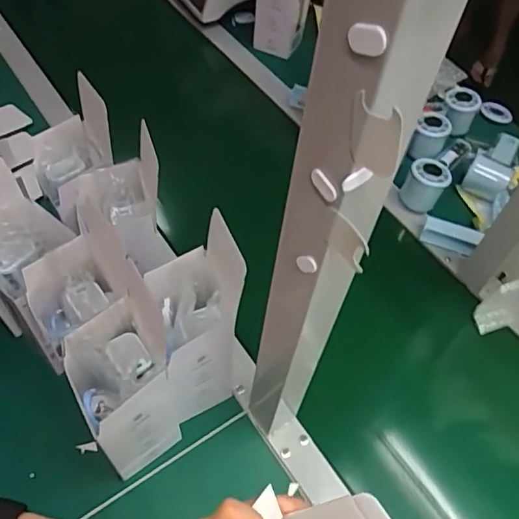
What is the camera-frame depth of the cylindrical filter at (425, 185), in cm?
74.1
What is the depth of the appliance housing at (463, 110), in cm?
83.8
